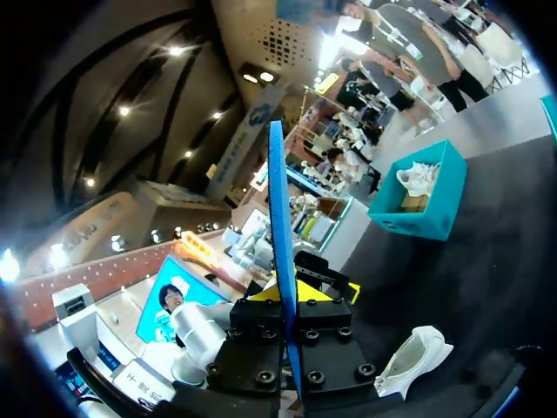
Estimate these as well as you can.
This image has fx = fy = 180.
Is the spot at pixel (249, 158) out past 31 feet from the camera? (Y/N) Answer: N
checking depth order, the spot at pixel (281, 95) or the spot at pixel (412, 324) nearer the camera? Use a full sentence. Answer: Looking at the spot at pixel (281, 95) and the spot at pixel (412, 324), the camera sits closer to the spot at pixel (412, 324).
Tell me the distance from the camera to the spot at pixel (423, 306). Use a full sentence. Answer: In camera coordinates, the spot at pixel (423, 306) has a depth of 1 foot.
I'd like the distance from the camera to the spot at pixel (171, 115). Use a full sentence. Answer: Measured from the camera, the spot at pixel (171, 115) is 13 feet away.
